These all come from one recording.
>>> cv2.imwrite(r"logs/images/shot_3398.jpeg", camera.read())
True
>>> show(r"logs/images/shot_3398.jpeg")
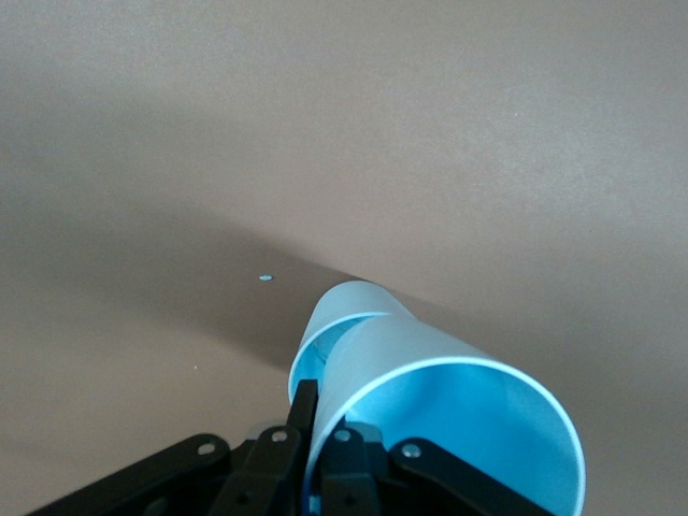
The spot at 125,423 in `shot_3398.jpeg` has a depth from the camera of 28 centimetres.
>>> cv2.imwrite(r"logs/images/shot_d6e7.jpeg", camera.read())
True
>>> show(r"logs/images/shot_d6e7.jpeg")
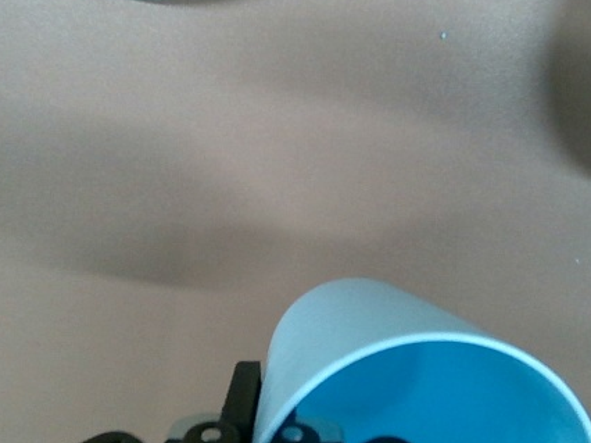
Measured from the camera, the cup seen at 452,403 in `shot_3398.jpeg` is 19 centimetres away.
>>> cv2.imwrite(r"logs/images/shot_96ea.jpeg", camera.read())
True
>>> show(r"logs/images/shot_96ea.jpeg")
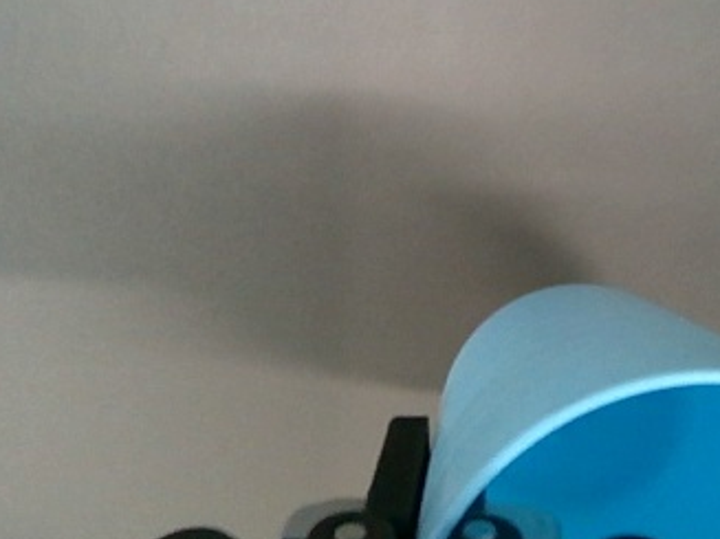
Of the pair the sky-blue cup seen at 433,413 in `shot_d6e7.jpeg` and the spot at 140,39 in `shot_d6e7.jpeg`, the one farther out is the spot at 140,39 in `shot_d6e7.jpeg`.
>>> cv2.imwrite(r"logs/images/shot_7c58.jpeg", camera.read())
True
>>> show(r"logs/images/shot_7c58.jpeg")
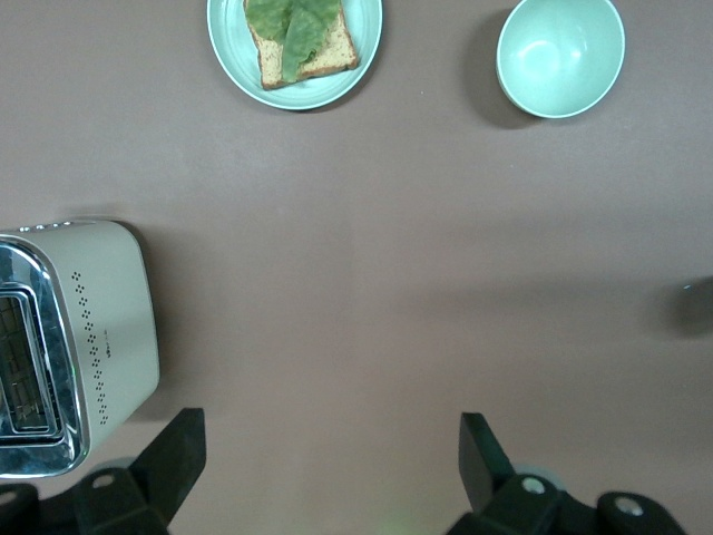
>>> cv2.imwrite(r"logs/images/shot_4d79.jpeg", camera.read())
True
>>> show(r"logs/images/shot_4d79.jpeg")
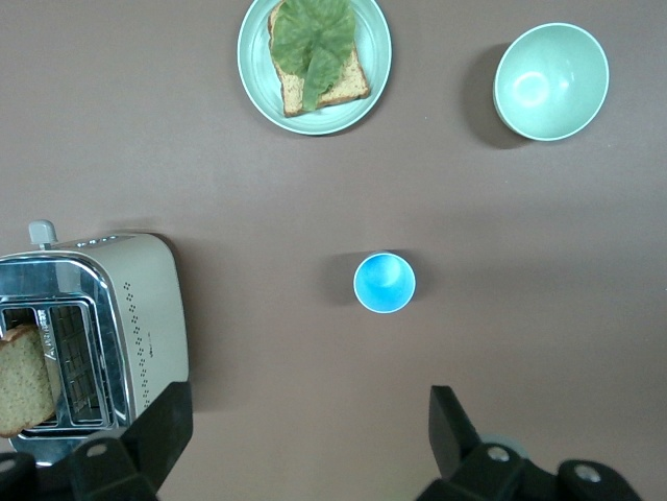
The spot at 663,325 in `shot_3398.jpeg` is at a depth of 28 centimetres.
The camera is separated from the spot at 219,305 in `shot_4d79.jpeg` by 61 centimetres.
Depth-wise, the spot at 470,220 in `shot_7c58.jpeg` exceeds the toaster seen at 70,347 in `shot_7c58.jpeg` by 14 centimetres.
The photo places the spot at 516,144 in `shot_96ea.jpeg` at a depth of 19 centimetres.
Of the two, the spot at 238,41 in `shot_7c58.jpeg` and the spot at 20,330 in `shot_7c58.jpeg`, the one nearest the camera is the spot at 20,330 in `shot_7c58.jpeg`.
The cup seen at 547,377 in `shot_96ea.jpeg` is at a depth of 13 centimetres.
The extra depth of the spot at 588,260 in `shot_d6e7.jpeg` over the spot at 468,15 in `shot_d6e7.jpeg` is 5 centimetres.
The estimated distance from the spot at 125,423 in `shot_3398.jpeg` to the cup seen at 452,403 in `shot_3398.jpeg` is 23 centimetres.
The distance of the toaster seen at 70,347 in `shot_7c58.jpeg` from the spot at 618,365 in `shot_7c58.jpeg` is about 66 centimetres.
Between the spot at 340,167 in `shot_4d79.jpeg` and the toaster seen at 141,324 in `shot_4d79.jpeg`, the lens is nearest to the toaster seen at 141,324 in `shot_4d79.jpeg`.
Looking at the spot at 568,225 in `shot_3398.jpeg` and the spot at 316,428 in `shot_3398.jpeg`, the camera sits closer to the spot at 316,428 in `shot_3398.jpeg`.
